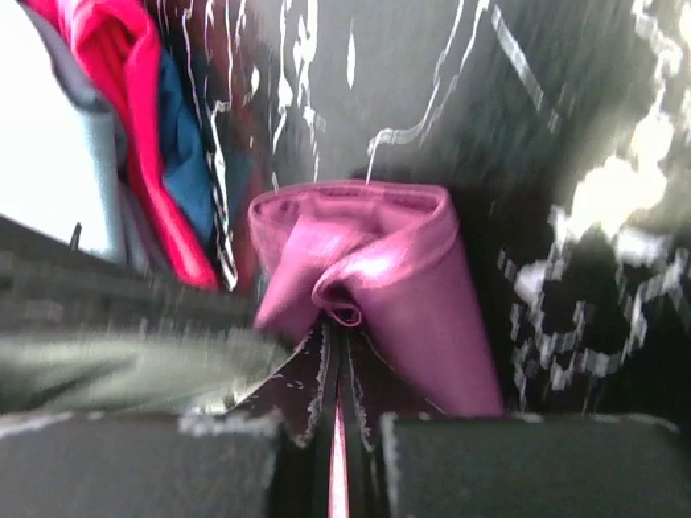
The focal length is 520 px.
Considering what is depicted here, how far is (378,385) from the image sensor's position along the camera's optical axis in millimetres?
90

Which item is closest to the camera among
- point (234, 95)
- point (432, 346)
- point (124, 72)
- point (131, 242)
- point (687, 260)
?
point (687, 260)

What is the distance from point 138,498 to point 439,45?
93 millimetres

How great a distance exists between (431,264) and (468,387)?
2.8 centimetres

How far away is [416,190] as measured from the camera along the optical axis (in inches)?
4.36

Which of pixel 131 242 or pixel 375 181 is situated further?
pixel 131 242

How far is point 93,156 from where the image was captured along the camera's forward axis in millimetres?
219

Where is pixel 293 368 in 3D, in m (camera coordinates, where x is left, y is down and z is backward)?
(0.010, 0.021, -0.098)

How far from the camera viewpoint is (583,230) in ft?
0.279

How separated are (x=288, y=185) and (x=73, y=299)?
3.42 inches

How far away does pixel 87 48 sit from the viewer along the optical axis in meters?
0.216

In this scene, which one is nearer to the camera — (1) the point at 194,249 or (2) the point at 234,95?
(2) the point at 234,95

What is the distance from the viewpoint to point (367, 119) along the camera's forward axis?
12.6 centimetres

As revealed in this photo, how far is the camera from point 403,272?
0.324ft

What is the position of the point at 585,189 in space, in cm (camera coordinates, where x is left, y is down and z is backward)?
(-3.8, -1.1, -8.2)

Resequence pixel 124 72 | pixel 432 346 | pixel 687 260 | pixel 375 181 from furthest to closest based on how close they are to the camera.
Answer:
1. pixel 124 72
2. pixel 375 181
3. pixel 432 346
4. pixel 687 260

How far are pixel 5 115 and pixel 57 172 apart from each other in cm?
4.1

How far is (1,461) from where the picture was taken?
1.24 inches

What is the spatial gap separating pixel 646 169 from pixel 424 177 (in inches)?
1.94

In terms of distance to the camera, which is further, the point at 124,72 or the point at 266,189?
the point at 124,72

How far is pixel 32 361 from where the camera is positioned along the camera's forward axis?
109 mm

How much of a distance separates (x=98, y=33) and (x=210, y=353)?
6.89 inches

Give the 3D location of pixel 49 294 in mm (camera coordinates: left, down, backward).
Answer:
(61, 7, -105)
